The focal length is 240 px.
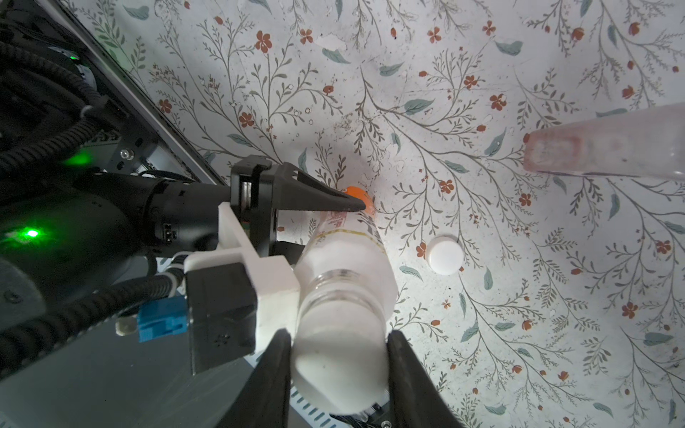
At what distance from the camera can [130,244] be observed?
15.0 cm

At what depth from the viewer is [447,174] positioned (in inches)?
10.48

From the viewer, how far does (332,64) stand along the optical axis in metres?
0.255

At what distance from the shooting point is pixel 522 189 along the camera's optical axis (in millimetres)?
265

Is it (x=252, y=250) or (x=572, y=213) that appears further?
(x=572, y=213)

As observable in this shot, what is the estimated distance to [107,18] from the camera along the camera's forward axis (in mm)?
258

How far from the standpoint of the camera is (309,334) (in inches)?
3.47

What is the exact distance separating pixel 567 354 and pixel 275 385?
386mm

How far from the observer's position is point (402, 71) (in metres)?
0.252

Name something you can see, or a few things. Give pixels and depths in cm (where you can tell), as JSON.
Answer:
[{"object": "orange-and-white labelled bottle", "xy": [347, 237]}, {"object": "white bottle cap", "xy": [338, 366], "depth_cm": 8.6}]

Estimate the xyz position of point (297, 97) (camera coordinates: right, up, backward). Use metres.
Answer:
(-0.046, 0.114, -0.261)

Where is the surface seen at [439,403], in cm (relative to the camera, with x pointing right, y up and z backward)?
(2.7, -4.9, -6.5)

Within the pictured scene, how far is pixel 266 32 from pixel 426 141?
202 millimetres

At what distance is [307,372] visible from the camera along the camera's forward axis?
0.086m

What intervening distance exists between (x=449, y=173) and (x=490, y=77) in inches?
3.88

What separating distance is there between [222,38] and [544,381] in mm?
534

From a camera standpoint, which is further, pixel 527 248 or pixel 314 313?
pixel 527 248

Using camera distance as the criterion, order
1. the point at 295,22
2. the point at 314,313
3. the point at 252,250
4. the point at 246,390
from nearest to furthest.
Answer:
the point at 246,390 → the point at 314,313 → the point at 252,250 → the point at 295,22
